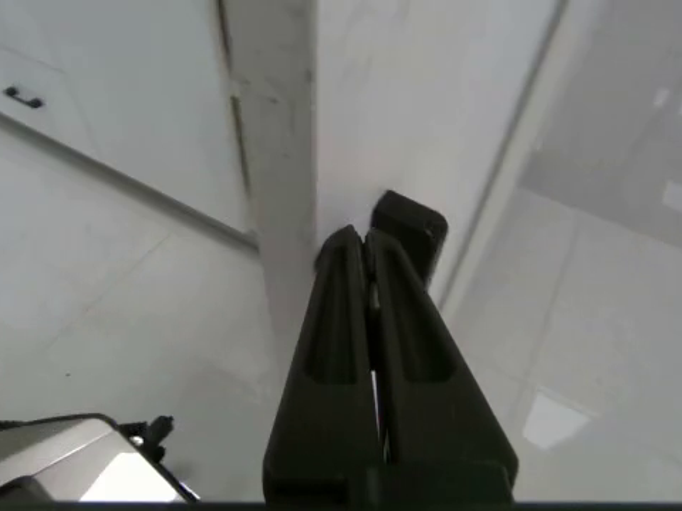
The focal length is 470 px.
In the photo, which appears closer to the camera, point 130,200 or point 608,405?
point 608,405

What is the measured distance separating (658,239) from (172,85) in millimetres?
973

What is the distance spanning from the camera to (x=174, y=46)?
2.159 feet

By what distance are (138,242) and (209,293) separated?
0.218 meters

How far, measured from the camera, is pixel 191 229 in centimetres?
99.4

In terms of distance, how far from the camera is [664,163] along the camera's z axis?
937 millimetres

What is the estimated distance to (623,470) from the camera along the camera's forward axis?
711 mm

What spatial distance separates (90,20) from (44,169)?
1.775 feet

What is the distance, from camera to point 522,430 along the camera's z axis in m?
0.746

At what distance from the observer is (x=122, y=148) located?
0.985 meters

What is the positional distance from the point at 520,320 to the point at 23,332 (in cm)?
94.1

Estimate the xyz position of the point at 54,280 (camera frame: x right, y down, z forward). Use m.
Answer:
(-0.589, 0.052, 0.937)

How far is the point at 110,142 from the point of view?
1.003 meters

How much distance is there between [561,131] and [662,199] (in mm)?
251

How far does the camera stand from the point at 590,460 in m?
0.717

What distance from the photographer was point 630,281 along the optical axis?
2.965 ft

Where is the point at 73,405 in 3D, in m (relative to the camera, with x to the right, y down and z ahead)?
(-0.460, 0.258, 0.782)

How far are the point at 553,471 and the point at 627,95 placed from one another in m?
0.695

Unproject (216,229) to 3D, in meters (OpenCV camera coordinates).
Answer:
(-0.267, -0.055, 0.991)

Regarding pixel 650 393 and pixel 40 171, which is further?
pixel 40 171
